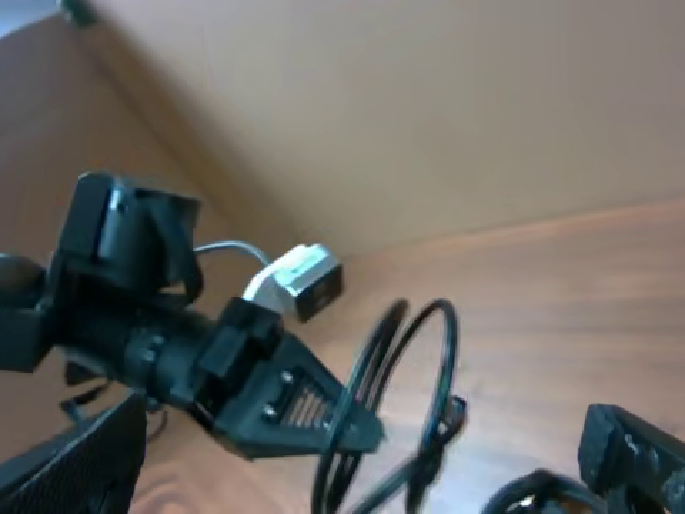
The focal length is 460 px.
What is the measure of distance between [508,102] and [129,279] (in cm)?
54.2

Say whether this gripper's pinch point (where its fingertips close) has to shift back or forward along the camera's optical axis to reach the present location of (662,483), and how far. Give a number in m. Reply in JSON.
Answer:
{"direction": "back", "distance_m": 0.026}

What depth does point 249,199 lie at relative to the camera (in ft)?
3.694

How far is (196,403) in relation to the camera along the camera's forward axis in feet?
0.794

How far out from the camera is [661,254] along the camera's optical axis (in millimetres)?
501

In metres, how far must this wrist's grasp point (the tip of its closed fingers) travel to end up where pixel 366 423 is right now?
0.169

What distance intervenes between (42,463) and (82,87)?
3.567ft

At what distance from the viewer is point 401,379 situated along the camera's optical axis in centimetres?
62.4

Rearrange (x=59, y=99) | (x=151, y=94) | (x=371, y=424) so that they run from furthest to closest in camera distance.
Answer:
(x=151, y=94)
(x=59, y=99)
(x=371, y=424)

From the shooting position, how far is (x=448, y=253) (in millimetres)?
815

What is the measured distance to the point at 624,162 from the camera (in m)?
0.576

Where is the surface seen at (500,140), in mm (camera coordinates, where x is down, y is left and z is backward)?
(-172, -233, -668)

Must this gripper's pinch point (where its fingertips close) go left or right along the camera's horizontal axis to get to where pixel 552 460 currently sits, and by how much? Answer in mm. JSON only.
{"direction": "right", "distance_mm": 182}

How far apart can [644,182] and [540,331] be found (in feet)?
0.828

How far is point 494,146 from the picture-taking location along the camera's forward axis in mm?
681

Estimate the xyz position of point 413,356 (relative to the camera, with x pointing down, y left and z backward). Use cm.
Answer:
(14.0, -10.1, -64.8)

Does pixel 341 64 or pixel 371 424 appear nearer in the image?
pixel 371 424

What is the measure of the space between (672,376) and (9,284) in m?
0.497

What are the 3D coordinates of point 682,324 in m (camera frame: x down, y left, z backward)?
(0.065, -0.324, -0.417)

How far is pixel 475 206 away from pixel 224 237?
583mm

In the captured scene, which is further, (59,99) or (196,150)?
(196,150)

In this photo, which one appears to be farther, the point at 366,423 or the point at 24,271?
the point at 24,271

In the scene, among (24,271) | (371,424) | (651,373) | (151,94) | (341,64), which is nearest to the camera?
(371,424)

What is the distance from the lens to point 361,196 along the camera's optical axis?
0.955 meters

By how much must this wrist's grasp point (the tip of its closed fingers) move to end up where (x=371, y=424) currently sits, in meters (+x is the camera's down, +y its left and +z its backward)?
(0.058, -0.011, -0.159)

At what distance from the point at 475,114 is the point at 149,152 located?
704mm

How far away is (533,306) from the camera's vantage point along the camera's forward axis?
0.570 metres
